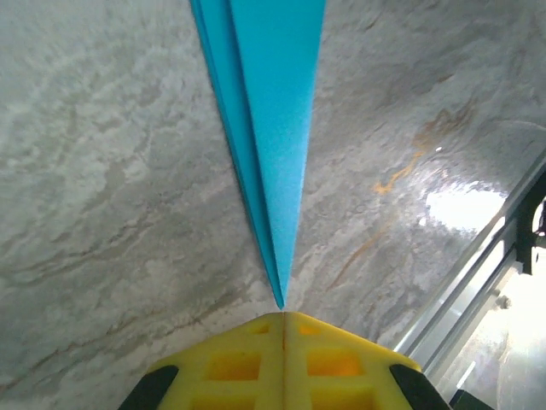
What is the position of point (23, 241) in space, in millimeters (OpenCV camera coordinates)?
(-49, 7, 64)

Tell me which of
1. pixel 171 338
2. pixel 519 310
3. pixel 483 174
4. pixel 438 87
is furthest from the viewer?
pixel 519 310

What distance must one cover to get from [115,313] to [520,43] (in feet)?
0.70

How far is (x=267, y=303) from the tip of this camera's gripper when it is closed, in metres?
0.01

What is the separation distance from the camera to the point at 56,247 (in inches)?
2.65

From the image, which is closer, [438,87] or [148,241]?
[148,241]

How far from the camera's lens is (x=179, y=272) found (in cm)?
8.5

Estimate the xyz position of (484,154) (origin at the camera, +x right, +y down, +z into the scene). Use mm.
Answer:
(108, -27, 174)

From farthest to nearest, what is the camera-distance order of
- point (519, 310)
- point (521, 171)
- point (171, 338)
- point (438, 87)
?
point (519, 310), point (521, 171), point (438, 87), point (171, 338)

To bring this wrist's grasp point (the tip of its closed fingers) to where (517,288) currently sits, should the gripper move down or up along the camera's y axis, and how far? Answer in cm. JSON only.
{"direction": "down", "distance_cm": 3.1}

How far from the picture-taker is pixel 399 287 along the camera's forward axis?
0.15m

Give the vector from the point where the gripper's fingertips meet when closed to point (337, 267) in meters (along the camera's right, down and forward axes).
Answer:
(0.021, -0.012, 0.030)

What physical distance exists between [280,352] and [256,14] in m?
0.07

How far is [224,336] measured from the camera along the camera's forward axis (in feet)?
0.24

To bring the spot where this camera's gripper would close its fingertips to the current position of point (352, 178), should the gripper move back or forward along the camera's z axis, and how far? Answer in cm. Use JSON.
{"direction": "forward", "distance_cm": 2.3}

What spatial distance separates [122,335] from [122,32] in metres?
0.07

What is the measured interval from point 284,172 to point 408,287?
102 millimetres

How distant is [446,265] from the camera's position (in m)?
0.18

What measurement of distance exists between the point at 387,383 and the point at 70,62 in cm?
8.1

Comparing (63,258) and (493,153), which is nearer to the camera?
(63,258)

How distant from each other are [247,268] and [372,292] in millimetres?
68

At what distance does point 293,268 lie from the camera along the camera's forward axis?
0.359ft

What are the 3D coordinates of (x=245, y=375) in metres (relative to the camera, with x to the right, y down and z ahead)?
(-0.007, 0.037, 0.072)

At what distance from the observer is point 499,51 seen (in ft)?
0.52

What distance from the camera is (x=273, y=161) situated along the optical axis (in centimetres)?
9.1

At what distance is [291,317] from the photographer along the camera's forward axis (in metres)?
0.08

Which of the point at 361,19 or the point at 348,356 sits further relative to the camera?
the point at 361,19
